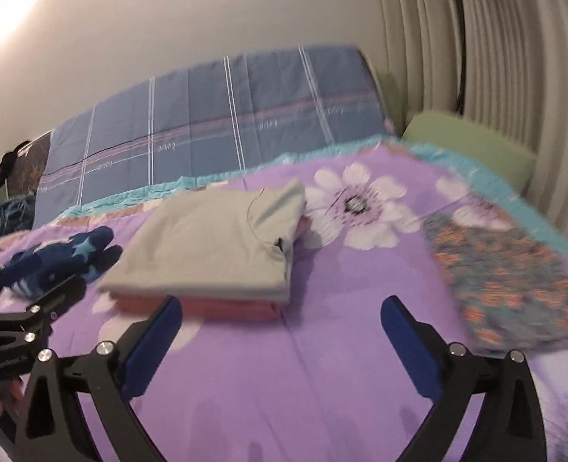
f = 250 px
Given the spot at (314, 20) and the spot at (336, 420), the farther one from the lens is the spot at (314, 20).
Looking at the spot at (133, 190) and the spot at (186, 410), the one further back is the spot at (133, 190).
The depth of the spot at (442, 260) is 0.25 m.
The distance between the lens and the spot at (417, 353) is 0.07 m.
